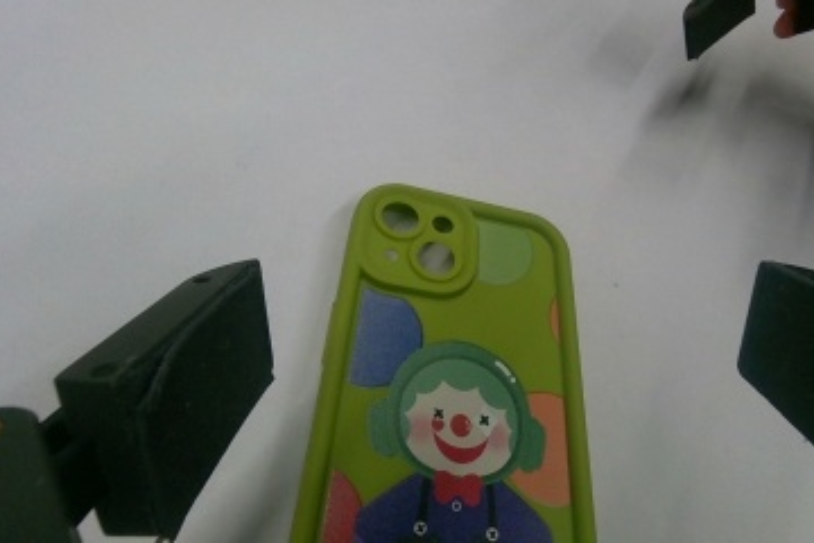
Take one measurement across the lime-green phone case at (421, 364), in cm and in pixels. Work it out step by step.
Actual size ≈ 7.6 cm
Opposite edges: (324, 364), (577, 364)
Size in the image = 577 − 324 = 253 px
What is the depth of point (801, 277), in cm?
8.0
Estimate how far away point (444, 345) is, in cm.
14.4
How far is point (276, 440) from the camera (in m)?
0.129
